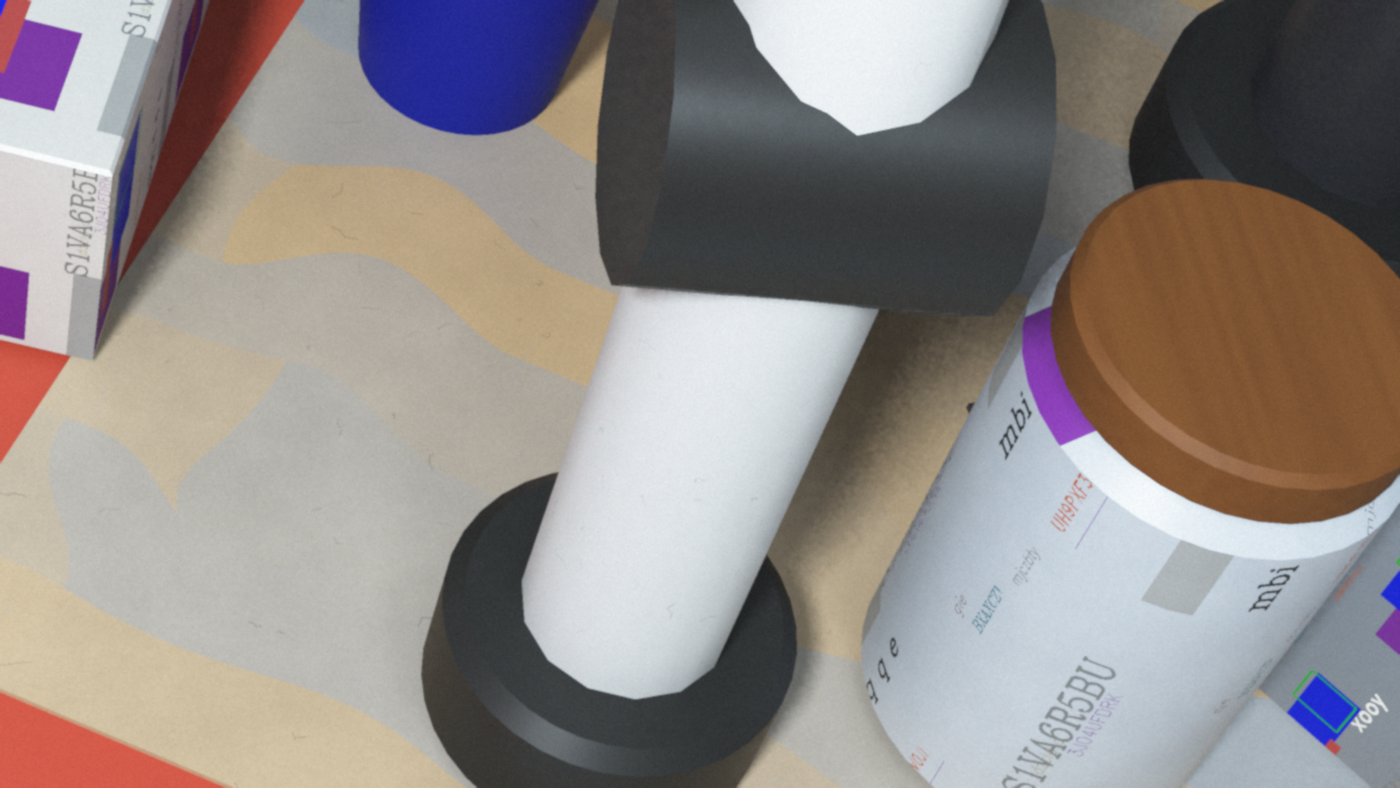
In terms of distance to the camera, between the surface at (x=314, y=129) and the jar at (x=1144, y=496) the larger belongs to the surface at (x=314, y=129).
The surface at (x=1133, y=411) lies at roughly 48.8 centimetres from the camera.
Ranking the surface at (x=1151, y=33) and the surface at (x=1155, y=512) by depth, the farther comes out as the surface at (x=1151, y=33).
